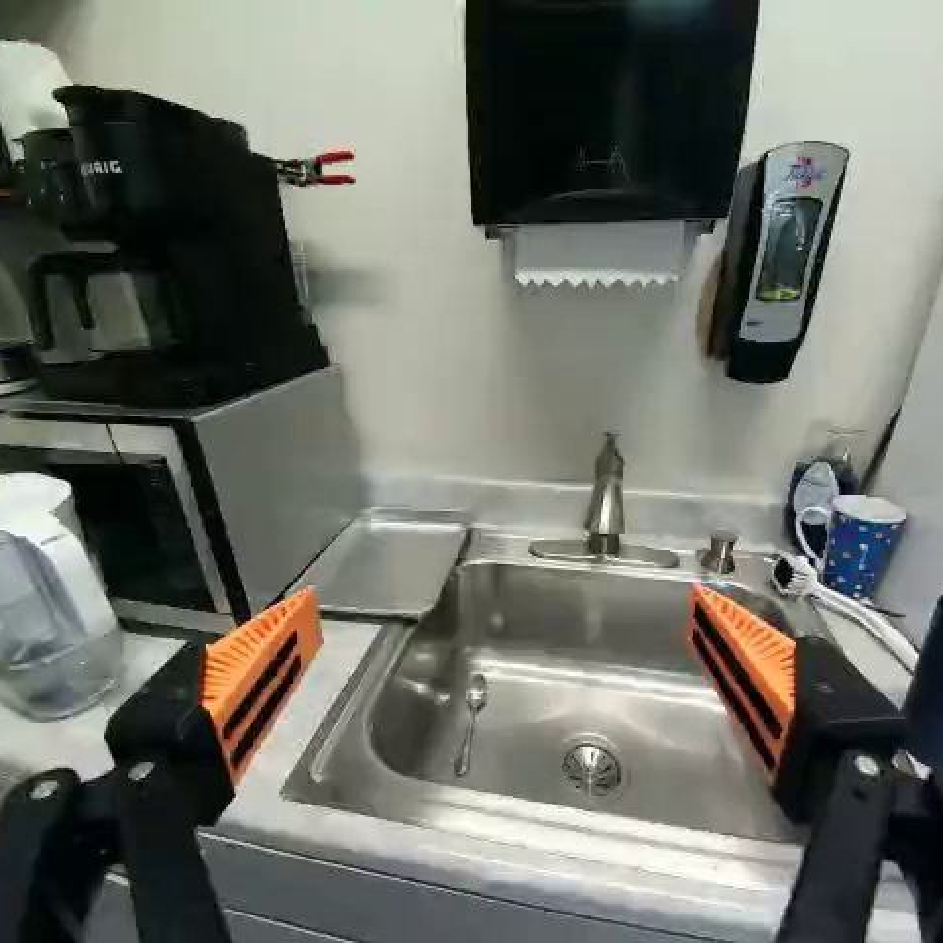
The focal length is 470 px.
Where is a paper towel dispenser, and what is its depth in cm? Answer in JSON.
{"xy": [610, 118], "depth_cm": 48.2}
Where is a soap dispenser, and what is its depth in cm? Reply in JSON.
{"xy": [786, 258], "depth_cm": 61.2}
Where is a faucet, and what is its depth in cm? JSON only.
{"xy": [610, 501], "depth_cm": 76.9}
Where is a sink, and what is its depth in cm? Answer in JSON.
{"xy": [531, 678], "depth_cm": 83.8}
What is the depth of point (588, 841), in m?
0.420
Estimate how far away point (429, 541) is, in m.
0.890
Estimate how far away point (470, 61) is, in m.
0.479
